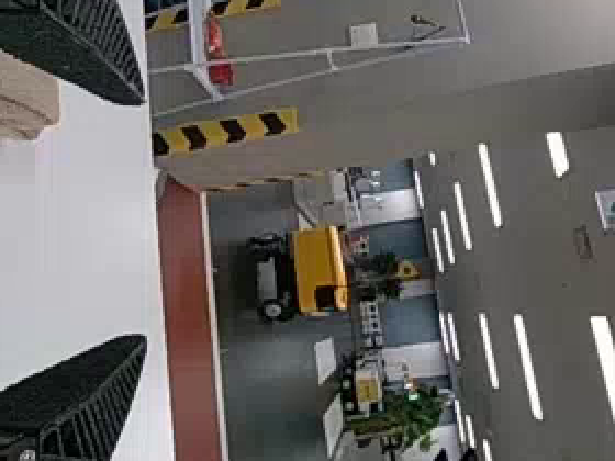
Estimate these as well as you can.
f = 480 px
Prompt: 10ft — is the surface at column 304, row 369 closer than that to the camera?
Response: no

Prompt: Which lies at a shorter distance from the camera: the surface at column 216, row 185 or the surface at column 596, row 102?
Response: the surface at column 596, row 102

Prompt: I need the actual distance from the surface at column 62, row 319 to the surface at column 183, row 433, not the on-screen one.
Response: about 7.6ft

Prompt: is the surface at column 62, row 319 nearer to camera compared to the surface at column 150, row 205
Response: yes

